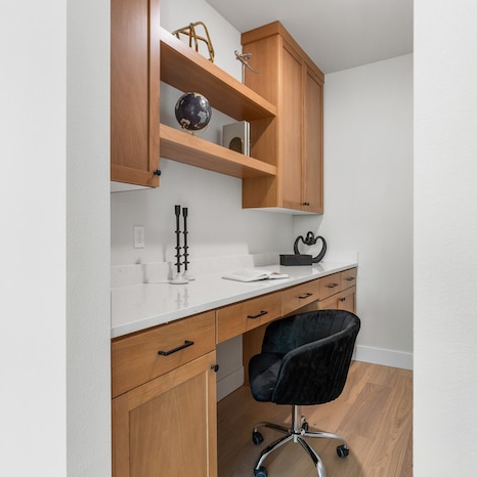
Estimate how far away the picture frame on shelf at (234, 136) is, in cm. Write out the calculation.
Edge pixels: (244, 120), (244, 155)
Physical size ~ 23.2 cm
Apparent size = 155 - 120 = 35 px
Focal length ~ 340 px
Depth = focal length * physical size / apparent size = 340 * 23.2 / 35 = 225.4 cm
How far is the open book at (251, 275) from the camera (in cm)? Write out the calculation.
Edge pixels: (222, 277), (288, 277)
Physical size ~ 37.6 cm
Apparent size = 288 - 222 = 66 px
Depth = focal length * physical size / apparent size = 340 * 37.6 / 66 = 193.7 cm
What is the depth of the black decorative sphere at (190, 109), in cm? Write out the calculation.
Edge pixels: (193, 92), (193, 132)
Physical size ~ 20.5 cm
Apparent size = 132 - 92 = 40 px
Depth = focal length * physical size / apparent size = 340 * 20.5 / 40 = 174.2 cm
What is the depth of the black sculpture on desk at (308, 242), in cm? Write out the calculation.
Edge pixels: (295, 238), (325, 253)
Physical size ~ 31.0 cm
Apparent size = sqrt((325 - 295)**2 + (253 - 238)**2) = 34 px
Depth = focal length * physical size / apparent size = 340 * 31.0 / 34 = 310.0 cm
